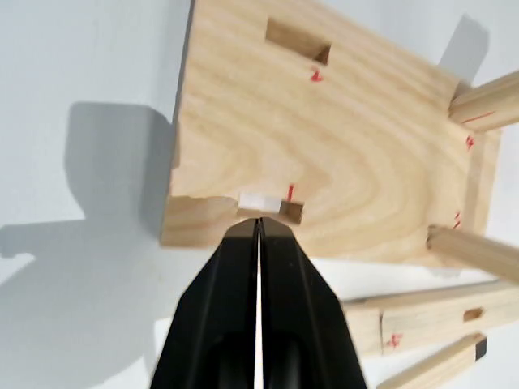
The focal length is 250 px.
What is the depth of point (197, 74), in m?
0.113
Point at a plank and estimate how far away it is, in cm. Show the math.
Position in the image: (319, 107)
Opposite edges: (325, 256), (343, 18)
Span in pixels = sqrt((343 - 325)^2 + (256 - 18)^2) = 239 px
Actual span ≈ 13.4 cm
Distance = focal length * actual span / span in pixels = 250 * 13.4 / 239 = 14.0 cm
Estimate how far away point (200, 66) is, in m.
0.113
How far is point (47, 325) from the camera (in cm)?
10.9
